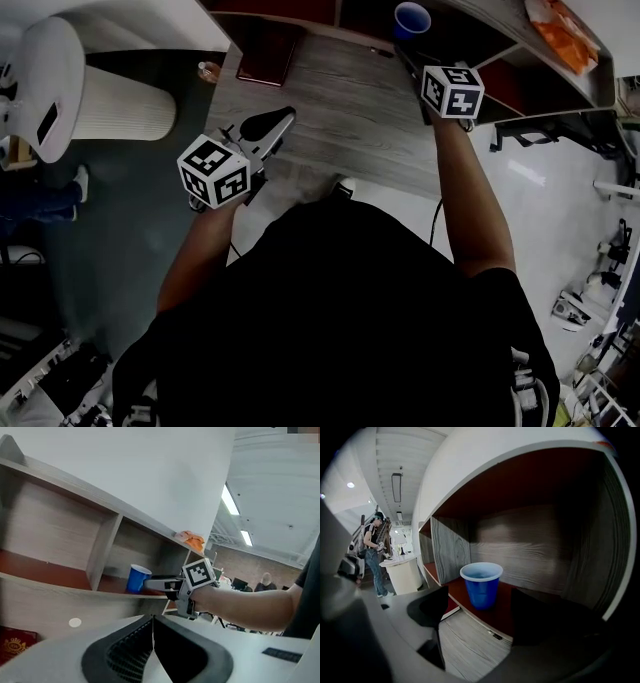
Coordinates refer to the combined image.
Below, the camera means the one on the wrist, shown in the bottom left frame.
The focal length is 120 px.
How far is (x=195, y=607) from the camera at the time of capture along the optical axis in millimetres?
328

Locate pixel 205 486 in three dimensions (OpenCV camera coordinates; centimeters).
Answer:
(27.5, -40.1, 66.0)

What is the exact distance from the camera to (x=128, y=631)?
77 millimetres

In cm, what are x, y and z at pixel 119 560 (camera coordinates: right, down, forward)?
(-15.4, 2.2, 44.9)

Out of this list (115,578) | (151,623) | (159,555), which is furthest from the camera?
(159,555)

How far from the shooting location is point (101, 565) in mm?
279

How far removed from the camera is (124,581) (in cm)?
43.4

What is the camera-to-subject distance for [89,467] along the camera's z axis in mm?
290

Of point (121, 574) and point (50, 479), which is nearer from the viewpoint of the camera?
point (50, 479)

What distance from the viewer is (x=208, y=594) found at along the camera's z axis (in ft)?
1.00

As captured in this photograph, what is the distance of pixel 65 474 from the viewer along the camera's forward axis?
0.25 meters

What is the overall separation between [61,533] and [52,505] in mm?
84

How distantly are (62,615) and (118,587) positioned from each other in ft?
0.82

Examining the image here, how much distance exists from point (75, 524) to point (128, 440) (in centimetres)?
34.3

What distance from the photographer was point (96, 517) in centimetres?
35.1

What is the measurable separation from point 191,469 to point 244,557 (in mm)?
5346

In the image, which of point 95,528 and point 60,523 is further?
point 95,528
